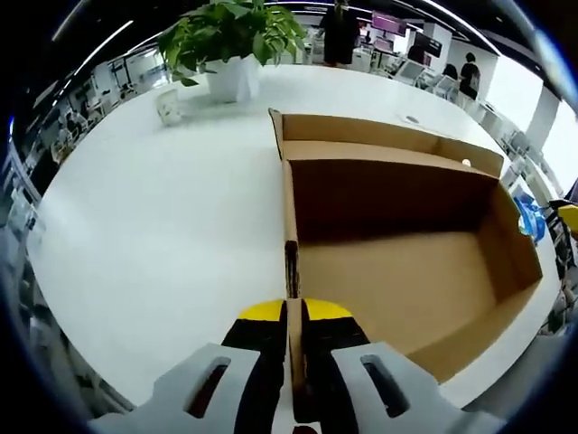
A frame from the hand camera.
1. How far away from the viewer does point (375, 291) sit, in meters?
That's 0.16 meters.
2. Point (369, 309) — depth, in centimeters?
It's about 15 centimeters away.
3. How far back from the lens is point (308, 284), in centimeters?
Estimated at 16 centimeters.
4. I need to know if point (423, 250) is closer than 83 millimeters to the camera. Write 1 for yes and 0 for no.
0
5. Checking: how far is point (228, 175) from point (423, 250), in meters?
Estimated: 0.26 meters.
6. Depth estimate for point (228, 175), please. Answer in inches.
Its depth is about 10 inches.
